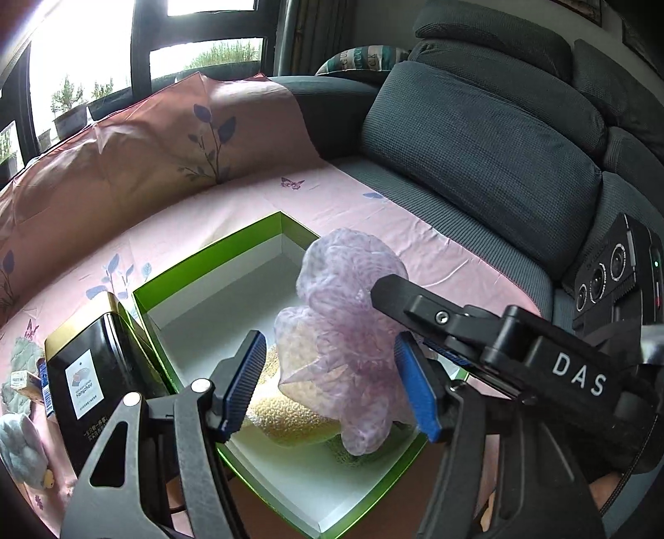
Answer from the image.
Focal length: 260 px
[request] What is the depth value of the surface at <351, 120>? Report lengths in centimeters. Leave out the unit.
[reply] 62.3
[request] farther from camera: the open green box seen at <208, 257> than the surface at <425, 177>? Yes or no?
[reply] No.
